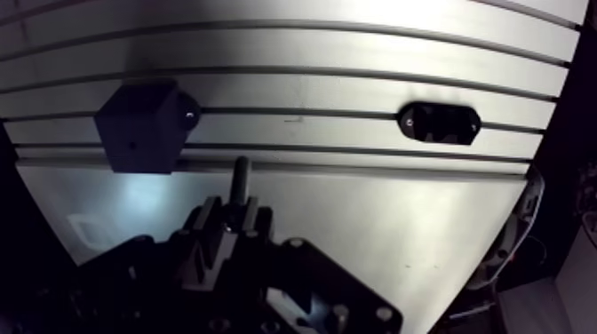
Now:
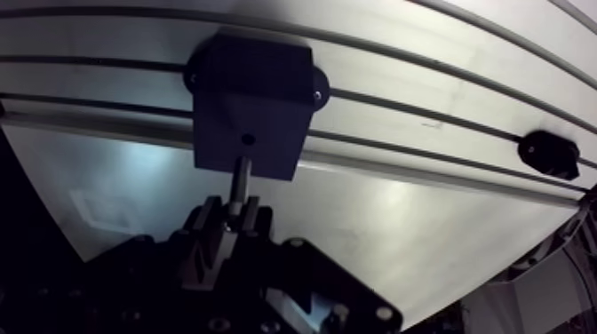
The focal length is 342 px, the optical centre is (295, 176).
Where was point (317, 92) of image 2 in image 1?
[189, 113]
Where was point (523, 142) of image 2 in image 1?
[400, 118]
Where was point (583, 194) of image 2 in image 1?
[526, 165]
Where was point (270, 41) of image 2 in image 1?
[152, 83]
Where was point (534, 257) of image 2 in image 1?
[502, 248]
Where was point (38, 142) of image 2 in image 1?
[41, 177]
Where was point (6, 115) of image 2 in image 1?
[20, 160]
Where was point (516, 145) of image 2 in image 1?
[395, 123]
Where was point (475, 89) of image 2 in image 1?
[315, 79]
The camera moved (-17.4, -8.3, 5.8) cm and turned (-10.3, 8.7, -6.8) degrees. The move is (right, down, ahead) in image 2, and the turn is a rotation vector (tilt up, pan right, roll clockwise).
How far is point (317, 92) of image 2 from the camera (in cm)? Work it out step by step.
In image 1: (189, 113)
Lens distortion: small
Corrected for the turn = (189, 113) rotated by (10.3, -8.7, 6.8) degrees = (134, 23)
Shift in x = 134 − 317 = -183 px
Pixels from centre = 134 − 295 = -161 px
Depth = (focal length × move right − pixels from centre × move ahead) / shift = (342 × (-17.4) − (-161) × 5.8) / (-183) = (-5950.8 − (-933.8)) / (-183) = -5017 / (-183) = 27.4 cm
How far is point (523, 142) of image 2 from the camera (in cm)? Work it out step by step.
In image 1: (400, 118)
Lens distortion: too large to triangulate
Depth ≈ 30.4 cm
